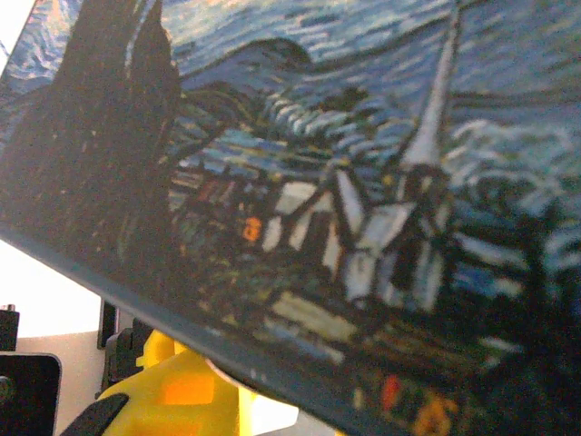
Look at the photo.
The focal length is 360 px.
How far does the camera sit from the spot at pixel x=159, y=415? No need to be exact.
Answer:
6 centimetres
